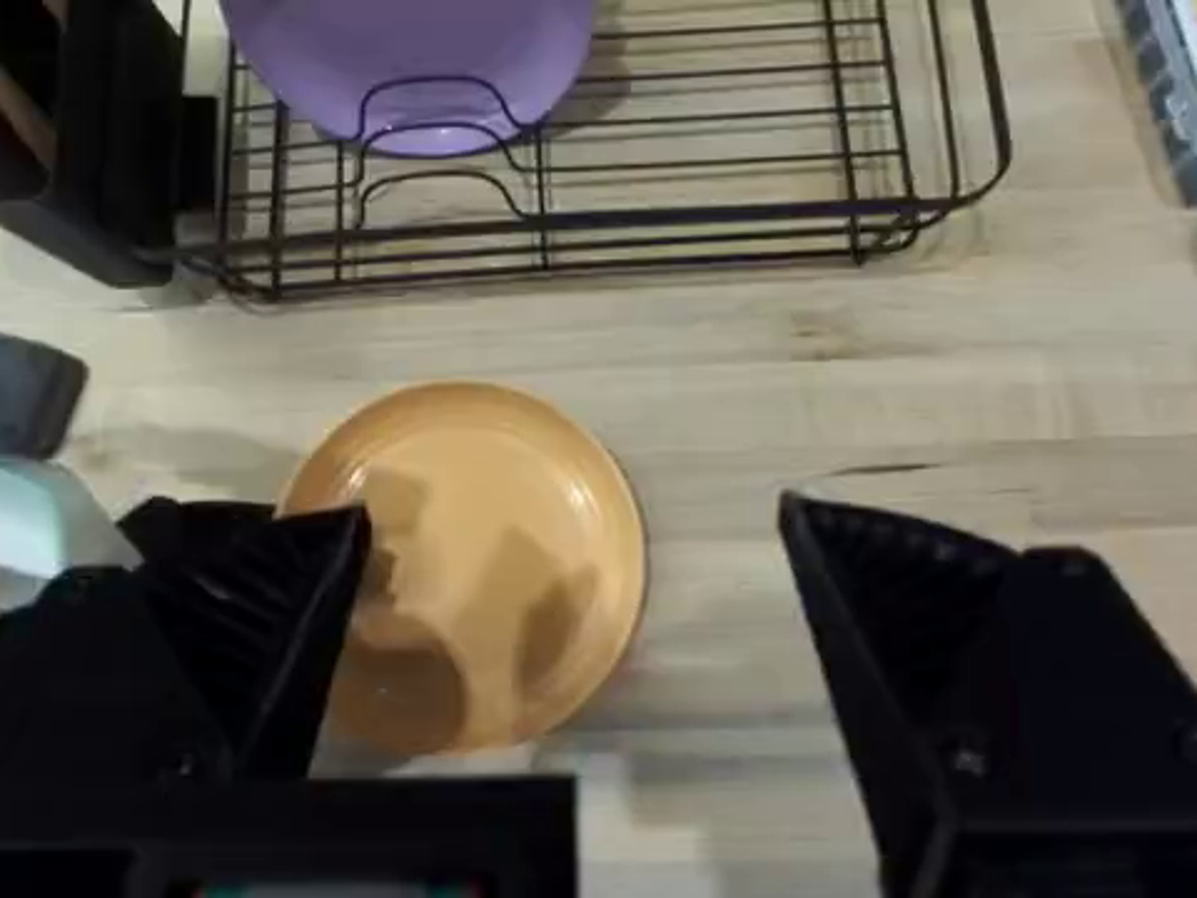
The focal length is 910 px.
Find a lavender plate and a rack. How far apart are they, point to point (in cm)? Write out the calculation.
Lavender plate: at (420, 76), depth: about 46.9 cm
Rack: at (731, 145), depth: about 50.4 cm
Offset in the image plane: about 16.9 cm
Depth offset = 50.4 - 46.9 = 3.5 cm
Distance = sqrt(offset in the image plane^2 + depth offset^2) = sqrt(16.9^2 + 3.5^2) = 17.3 cm
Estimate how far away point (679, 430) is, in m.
0.468
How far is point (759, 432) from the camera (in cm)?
46.6
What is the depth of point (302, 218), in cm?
50.7
